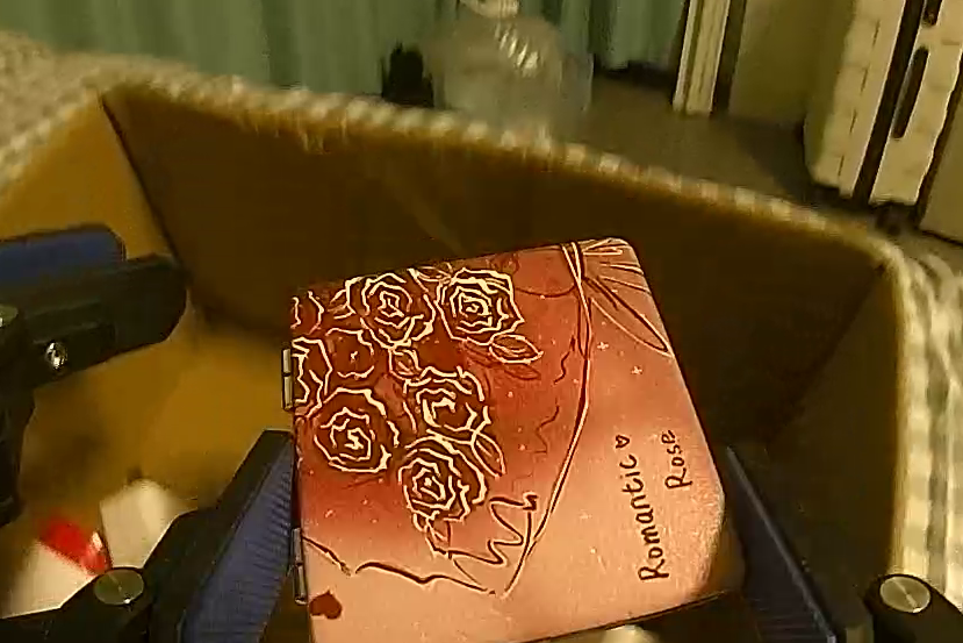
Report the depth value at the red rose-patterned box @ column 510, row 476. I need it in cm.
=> 10.7 cm
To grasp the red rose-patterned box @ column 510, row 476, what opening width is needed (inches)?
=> 2.6 in
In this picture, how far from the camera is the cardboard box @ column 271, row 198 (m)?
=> 0.187 m
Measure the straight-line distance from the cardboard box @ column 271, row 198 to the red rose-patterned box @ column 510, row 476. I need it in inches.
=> 4.5 in
